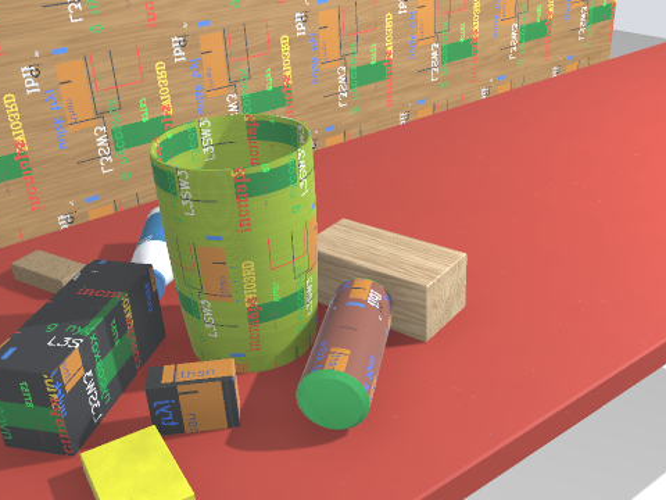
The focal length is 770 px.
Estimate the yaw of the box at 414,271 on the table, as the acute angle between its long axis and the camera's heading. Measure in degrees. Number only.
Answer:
51
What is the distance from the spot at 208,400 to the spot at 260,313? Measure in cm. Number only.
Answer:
7.9
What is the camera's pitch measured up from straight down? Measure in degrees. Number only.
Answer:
62
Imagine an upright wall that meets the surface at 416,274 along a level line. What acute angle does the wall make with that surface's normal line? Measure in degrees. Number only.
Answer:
1
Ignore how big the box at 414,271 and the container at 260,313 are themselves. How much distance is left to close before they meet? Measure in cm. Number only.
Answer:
1.2
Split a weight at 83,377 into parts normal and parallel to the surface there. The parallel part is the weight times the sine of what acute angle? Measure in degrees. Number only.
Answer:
90
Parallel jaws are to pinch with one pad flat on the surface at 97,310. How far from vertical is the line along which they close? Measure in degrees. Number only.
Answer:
1
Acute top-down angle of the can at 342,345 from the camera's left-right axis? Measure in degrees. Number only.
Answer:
78
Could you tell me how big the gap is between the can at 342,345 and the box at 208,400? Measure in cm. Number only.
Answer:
4.3
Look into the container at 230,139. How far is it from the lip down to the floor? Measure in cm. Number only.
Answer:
17.2
